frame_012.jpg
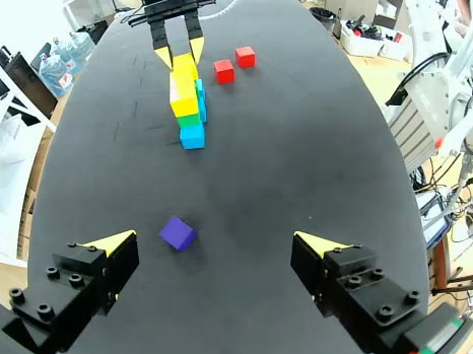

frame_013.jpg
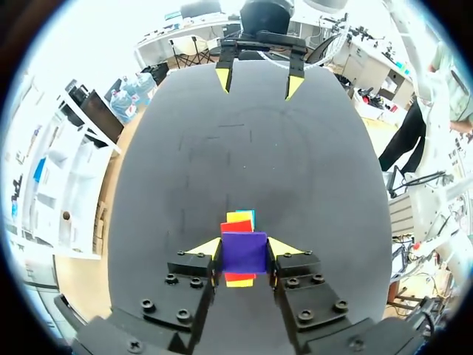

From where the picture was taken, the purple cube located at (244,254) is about 10 centimeters away.
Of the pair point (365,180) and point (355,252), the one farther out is point (365,180).
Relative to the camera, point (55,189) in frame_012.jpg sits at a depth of 29 centimeters.
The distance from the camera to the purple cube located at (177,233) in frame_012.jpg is 24 centimeters.
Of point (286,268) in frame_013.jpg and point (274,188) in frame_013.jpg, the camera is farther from point (274,188) in frame_013.jpg.
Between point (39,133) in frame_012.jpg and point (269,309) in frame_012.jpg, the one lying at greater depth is point (39,133) in frame_012.jpg.
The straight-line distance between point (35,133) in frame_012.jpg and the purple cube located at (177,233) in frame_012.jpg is 180 centimeters.
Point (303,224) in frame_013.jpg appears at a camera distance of 26 centimeters.
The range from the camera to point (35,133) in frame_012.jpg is 112 centimeters.
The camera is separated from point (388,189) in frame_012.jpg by 27 centimeters.
